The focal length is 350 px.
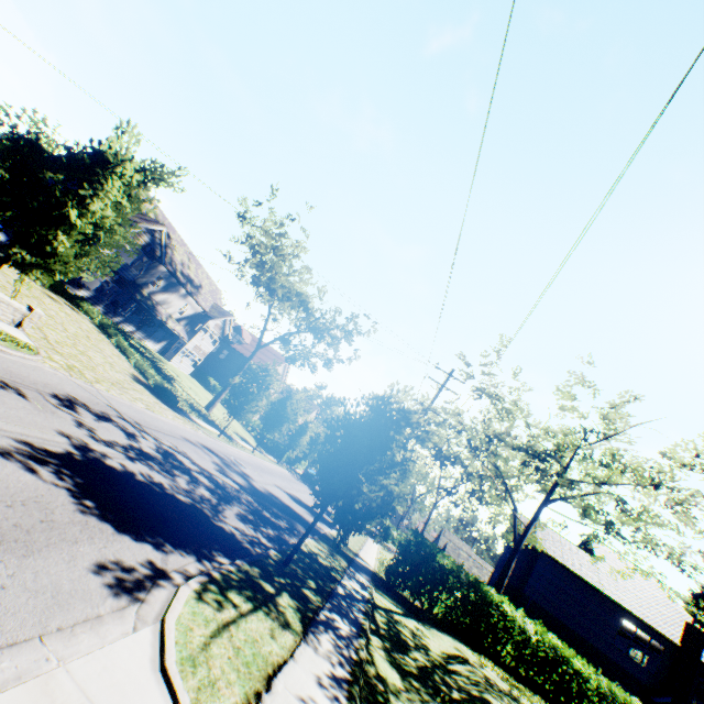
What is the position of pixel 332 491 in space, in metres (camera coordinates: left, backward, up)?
(0.59, -10.76, -4.25)

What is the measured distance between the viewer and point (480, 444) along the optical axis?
2255 centimetres

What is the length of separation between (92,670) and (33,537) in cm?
199

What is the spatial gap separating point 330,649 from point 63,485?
611 centimetres

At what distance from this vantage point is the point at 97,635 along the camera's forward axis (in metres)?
3.89

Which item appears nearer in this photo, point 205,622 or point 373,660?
point 205,622

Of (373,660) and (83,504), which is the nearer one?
(83,504)

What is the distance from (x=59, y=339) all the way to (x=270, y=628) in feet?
53.1

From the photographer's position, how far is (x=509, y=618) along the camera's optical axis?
17953mm

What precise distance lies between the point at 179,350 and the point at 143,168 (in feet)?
107

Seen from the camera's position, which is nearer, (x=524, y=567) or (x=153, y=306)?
(x=524, y=567)

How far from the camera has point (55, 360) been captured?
12.8 meters

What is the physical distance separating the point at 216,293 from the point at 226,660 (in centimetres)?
4637

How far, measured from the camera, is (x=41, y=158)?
940 cm

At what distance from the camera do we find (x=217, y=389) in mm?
48062

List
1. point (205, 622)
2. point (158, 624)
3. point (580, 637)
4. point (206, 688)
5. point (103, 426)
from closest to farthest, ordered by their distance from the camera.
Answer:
1. point (206, 688)
2. point (158, 624)
3. point (205, 622)
4. point (103, 426)
5. point (580, 637)

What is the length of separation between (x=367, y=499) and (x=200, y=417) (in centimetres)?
2026

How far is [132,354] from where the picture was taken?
24.1 m

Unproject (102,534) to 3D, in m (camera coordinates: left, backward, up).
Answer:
(3.96, -5.60, -2.90)

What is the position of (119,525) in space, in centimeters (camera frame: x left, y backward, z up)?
(409, -619, -305)

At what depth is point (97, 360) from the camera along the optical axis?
17922mm

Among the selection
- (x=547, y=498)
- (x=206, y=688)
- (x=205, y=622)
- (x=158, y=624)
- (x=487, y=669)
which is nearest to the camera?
(x=206, y=688)

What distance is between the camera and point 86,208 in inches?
424
